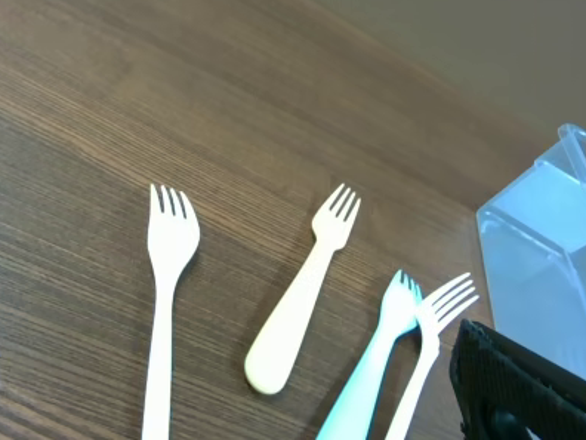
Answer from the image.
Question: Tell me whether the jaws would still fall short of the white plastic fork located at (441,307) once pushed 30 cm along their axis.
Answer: no

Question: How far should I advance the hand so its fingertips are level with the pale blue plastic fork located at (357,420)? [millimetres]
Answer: I'd say 85 mm.

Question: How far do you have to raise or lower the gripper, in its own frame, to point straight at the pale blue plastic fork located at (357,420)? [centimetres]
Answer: Go 13.7 cm down.

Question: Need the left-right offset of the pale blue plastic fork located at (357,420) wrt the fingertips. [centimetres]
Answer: Estimate: 6.5 cm right.

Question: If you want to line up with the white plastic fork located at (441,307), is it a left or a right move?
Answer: Pretty sure it's right.

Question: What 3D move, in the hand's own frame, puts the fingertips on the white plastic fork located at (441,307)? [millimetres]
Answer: Move 134 mm right, 131 mm down and 157 mm forward.

